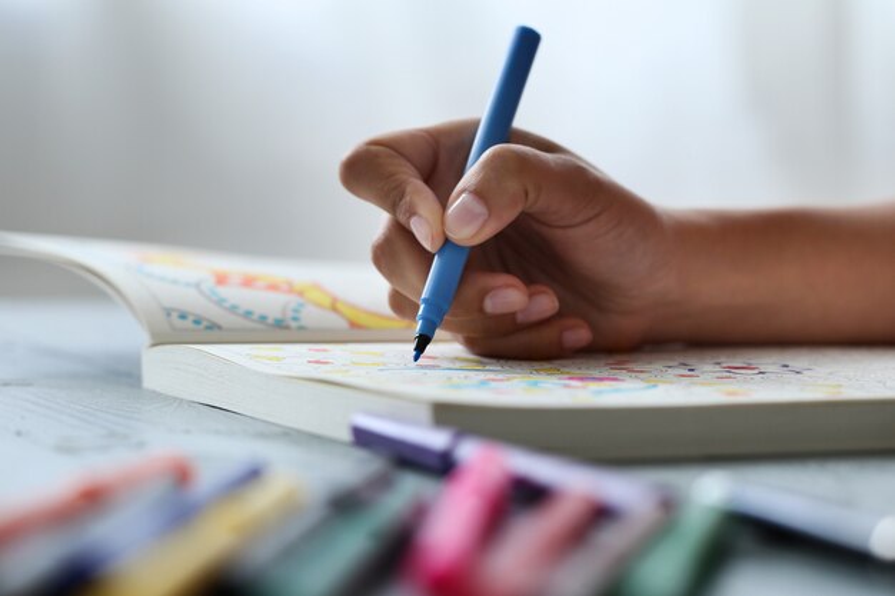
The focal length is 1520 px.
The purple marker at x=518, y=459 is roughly 11 mm across.
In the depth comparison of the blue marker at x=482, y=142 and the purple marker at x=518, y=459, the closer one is the purple marker.
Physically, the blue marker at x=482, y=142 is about 155 mm in length.
